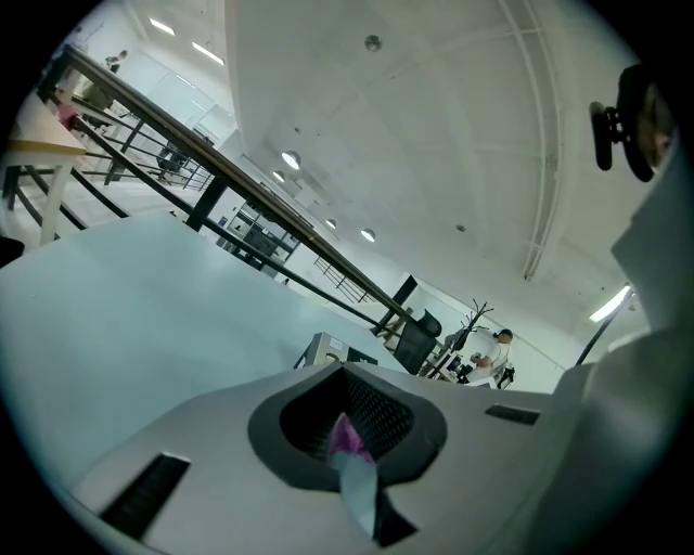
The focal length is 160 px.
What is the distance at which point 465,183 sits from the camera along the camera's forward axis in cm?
234.1

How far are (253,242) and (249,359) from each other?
7.36m

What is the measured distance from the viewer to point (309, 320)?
0.56 metres

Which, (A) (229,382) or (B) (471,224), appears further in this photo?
(B) (471,224)

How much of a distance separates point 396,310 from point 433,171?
2.91m

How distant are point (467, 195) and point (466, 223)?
29.99 inches

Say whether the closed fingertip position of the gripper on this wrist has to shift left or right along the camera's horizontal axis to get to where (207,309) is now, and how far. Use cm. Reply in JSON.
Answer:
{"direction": "left", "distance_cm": 26.2}

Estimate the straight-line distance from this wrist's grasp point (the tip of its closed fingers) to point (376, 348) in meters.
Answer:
0.80

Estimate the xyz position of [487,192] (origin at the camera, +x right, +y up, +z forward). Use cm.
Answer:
(246.8, 148.9, 215.1)

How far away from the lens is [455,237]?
12.022 feet

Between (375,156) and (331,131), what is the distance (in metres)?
1.18

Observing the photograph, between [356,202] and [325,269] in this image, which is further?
[325,269]

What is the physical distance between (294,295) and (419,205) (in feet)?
13.13

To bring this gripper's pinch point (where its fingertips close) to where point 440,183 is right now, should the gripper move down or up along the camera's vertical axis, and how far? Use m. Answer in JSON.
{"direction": "up", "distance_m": 1.910}

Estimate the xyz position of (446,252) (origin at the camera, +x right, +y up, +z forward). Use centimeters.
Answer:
(280.1, 70.9, 416.3)

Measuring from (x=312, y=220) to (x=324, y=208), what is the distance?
0.81 m

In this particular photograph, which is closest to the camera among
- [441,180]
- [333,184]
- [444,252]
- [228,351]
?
[228,351]

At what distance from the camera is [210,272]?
0.34m

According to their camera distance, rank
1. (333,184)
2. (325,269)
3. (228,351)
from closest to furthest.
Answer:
(228,351) < (333,184) < (325,269)

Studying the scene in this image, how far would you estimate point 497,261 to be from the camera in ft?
10.49

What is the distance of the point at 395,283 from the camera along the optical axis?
17.211ft

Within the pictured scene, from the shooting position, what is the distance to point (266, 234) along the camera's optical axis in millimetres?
6591

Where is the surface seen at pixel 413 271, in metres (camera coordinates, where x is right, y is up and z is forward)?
(2.076, 0.175, 4.843)

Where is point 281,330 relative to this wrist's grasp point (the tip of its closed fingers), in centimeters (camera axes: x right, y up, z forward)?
(-16.8, -7.7, 26.8)

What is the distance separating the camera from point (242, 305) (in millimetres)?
343

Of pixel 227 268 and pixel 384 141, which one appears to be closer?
pixel 227 268

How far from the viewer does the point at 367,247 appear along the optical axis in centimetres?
625.3
